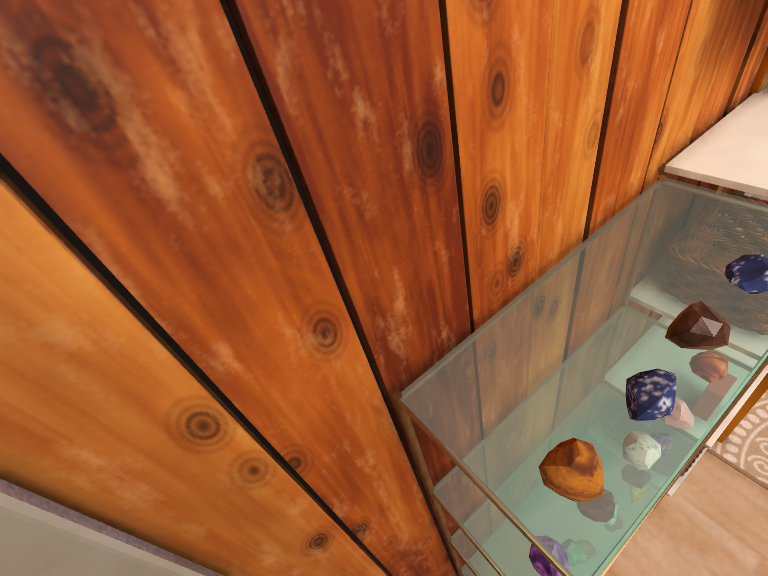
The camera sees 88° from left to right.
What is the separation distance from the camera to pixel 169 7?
22.3 centimetres

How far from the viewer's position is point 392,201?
1.275ft

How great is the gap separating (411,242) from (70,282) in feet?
0.972

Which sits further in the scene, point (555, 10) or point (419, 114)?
point (555, 10)

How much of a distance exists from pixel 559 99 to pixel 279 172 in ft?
1.226

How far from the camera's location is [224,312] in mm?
335

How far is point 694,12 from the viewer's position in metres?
0.575

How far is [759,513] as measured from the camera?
1298 mm

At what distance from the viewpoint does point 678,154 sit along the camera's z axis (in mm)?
757

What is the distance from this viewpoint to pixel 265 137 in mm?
289

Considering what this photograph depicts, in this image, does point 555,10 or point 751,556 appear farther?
point 751,556

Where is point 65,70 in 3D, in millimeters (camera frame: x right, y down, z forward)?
(-169, -116, 210)

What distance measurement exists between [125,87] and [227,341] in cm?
20.4

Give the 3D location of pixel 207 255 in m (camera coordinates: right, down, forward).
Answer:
(-0.135, -0.025, 0.303)

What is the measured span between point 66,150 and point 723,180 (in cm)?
90.0

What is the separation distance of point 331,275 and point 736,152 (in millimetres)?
808

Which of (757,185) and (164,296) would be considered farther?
(757,185)

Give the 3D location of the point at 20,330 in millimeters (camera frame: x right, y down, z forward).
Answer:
(-231, 27, 251)

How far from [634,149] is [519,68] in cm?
37.5

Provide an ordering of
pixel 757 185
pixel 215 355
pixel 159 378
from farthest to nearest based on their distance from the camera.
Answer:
pixel 757 185, pixel 215 355, pixel 159 378

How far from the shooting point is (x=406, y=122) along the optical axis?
1.166 feet

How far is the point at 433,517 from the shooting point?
96.3 centimetres

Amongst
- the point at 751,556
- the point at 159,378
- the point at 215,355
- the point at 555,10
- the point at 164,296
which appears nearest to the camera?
the point at 164,296
